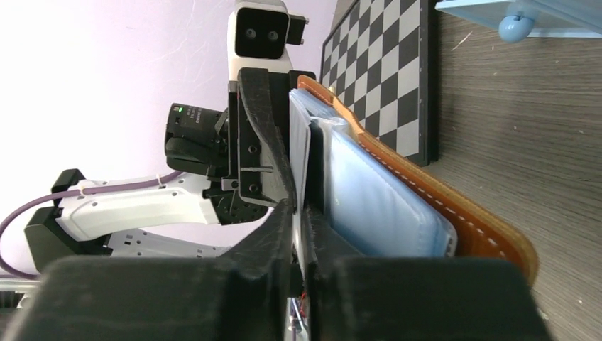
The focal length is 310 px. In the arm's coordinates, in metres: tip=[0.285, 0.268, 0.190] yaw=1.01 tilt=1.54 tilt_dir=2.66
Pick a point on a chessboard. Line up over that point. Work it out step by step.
Chessboard: pixel (379, 52)
Spot straight below the gripper: (546, 249)
Offset right in the picture ≈ -0.070 m
Offset up in the picture ≈ 0.289 m
Picture right, in the arm's axes = (cos(yaw), sin(yaw)) = (cos(1.01), sin(1.01)) = (0.532, 0.847)
Picture up, in the arm's axes = (-sin(yaw), cos(yaw)) = (-0.847, 0.532)
Move = offset right × picture right + offset up × picture up = -0.070 × (0.532, 0.847) + 0.289 × (-0.847, 0.532) = (-0.282, 0.094) m
New position = tip + move = (0.285, 0.268) + (-0.282, 0.094) = (0.003, 0.362) m
Distance to move = √((-0.282)² + 0.094²) = 0.297 m
Lined up to begin with (within 0.02 m)? 0.297 ≥ 0.02, so no
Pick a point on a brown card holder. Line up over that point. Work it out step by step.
Brown card holder: pixel (490, 239)
Spot straight below the gripper: (546, 249)
Offset right in the picture ≈ 0.072 m (measured in the arm's xy plane; from this camera angle, the point appears left of the landing spot)
Offset up in the picture ≈ -0.040 m (measured in the arm's xy plane; from this camera angle, the point appears above the landing spot)
Picture right, in the arm's axes = (cos(yaw), sin(yaw)) = (cos(1.01), sin(1.01)) = (0.532, 0.847)
Picture up, in the arm's axes = (-sin(yaw), cos(yaw)) = (-0.847, 0.532)
Move = offset right × picture right + offset up × picture up = 0.072 × (0.532, 0.847) + (-0.040) × (-0.847, 0.532) = (0.072, 0.040) m
New position = tip + move = (0.285, 0.268) + (0.072, 0.040) = (0.357, 0.308) m
Distance to move = √(0.072² + 0.040²) = 0.082 m
Lined up to begin with (within 0.02 m)? 0.082 ≥ 0.02, so no
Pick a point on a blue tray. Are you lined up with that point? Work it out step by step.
Blue tray: pixel (565, 18)
Spot straight below the gripper: (546, 249)
Offset right in the picture ≈ 0.090 m
Offset up in the picture ≈ 0.097 m
Picture right, in the arm's axes = (cos(yaw), sin(yaw)) = (cos(1.01), sin(1.01)) = (0.532, 0.847)
Picture up, in the arm's axes = (-sin(yaw), cos(yaw)) = (-0.847, 0.532)
Move = offset right × picture right + offset up × picture up = 0.090 × (0.532, 0.847) + 0.097 × (-0.847, 0.532) = (-0.034, 0.128) m
New position = tip + move = (0.285, 0.268) + (-0.034, 0.128) = (0.251, 0.396) m
Distance to move = √((-0.034)² + 0.128²) = 0.132 m
Lined up (within 0.02 m)? 0.132 ≥ 0.02, so no
